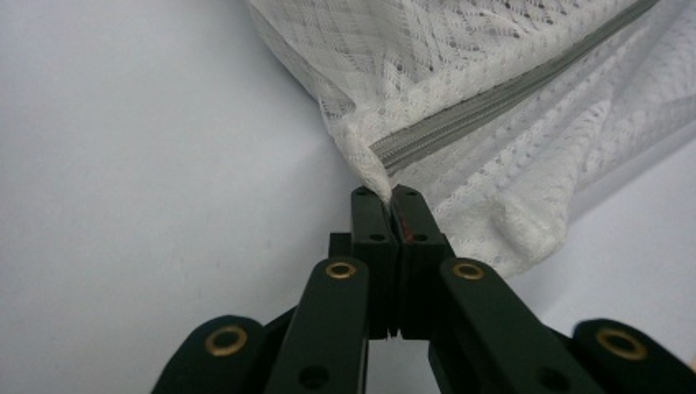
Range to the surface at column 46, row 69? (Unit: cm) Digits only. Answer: 15.8
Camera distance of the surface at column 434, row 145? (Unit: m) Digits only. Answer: 0.125
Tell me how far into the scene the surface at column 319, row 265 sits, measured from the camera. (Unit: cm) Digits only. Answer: 7.4
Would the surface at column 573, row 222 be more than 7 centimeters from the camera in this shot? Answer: Yes
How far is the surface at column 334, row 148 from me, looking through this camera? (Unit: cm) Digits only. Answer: 14.5
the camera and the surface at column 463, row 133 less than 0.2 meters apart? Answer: Yes
